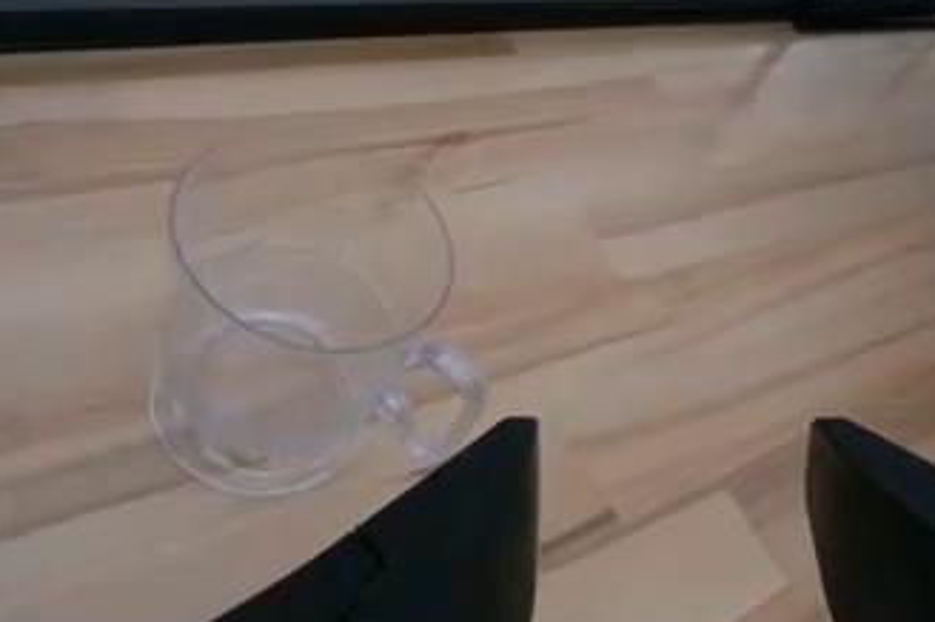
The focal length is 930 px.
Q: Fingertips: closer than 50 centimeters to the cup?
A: Yes
